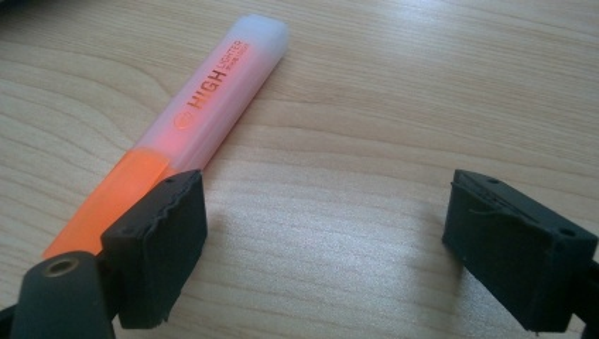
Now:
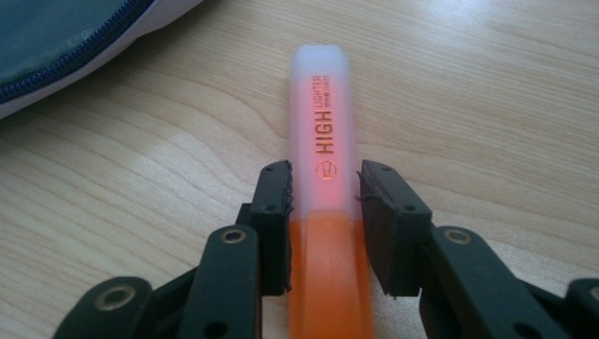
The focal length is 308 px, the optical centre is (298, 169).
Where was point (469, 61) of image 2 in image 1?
[364, 19]
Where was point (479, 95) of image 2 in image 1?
[371, 48]
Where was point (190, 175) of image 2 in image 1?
[82, 142]
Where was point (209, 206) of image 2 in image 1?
[100, 168]
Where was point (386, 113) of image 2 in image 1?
[281, 70]
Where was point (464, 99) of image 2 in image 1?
[356, 53]
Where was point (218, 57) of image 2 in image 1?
[119, 32]
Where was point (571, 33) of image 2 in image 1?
out of view
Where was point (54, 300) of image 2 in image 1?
out of view
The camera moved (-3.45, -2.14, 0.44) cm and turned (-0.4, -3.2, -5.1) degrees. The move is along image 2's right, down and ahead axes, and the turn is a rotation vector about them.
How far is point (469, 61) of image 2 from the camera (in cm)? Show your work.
Match in image 1: (364, 19)
Lens distortion: small
Corrected for the turn = (364, 19) rotated by (0.4, 3.2, 5.1) degrees = (396, 21)
Parallax in x = 396 - 469 = -73 px
Pixels from centre = 396 - 298 = 98 px
Depth = (focal length × move right - pixels from centre × move ahead) / parallax = (308 × (-3.45) - 98 × 0.44) / (-73) = (-1062.6 - 43.12) / (-73) = -1105.72 / (-73) = 15.1 cm
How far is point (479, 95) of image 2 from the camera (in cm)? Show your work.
Match in image 1: (371, 48)
Lens distortion: small
Corrected for the turn = (371, 48) rotated by (0.4, 3.2, 5.1) degrees = (400, 51)
Parallax in x = 400 - 479 = -79 px
Pixels from centre = 400 - 298 = 102 px
Depth = (focal length × move right - pixels from centre × move ahead) / parallax = (308 × (-3.45) - 102 × 0.44) / (-79) = (-1062.6 - 44.88) / (-79) = -1107.48 / (-79) = 14.0 cm
